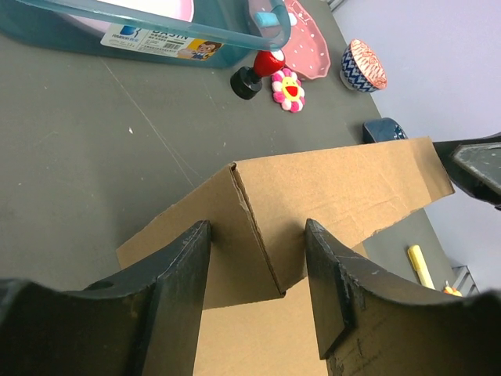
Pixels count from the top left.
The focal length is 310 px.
### Seen through the back of a slide of this image, which side holds the paper box at pixel column 357, row 189, left or right?
a: left b: right
a: left

### If this photo were flipped horizontally, would the pink flower toy appear on the left or right side of the gripper?
a: left b: right
a: left

